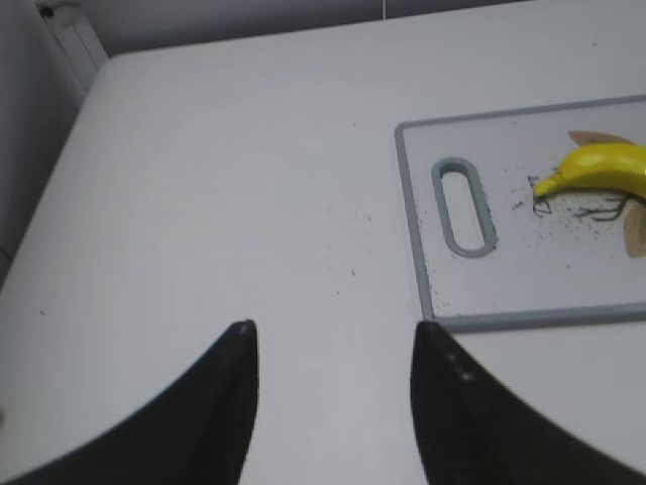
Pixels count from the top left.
In the direction the gripper is pointing, how far off is the board seen at column 414, row 223? Give it in centimeters. -> about 30 centimeters
Operator check: the board seen at column 414, row 223 left or right of TCP? -> right
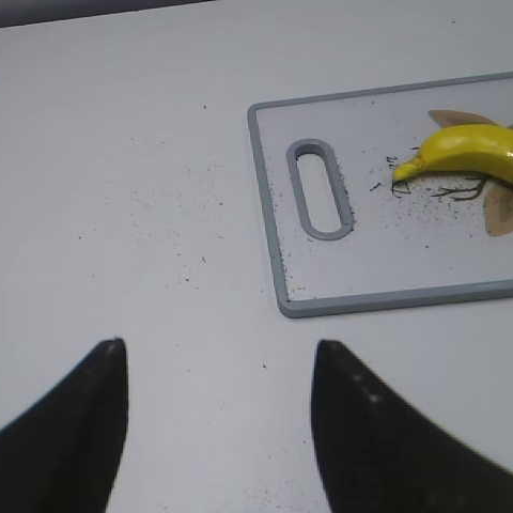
In the direction the gripper is pointing, how far off is the banana seen at column 491, row 155? Give it in centimeters. -> about 30 centimeters
Operator check: the board seen at column 346, row 268 left or right of TCP? -> right
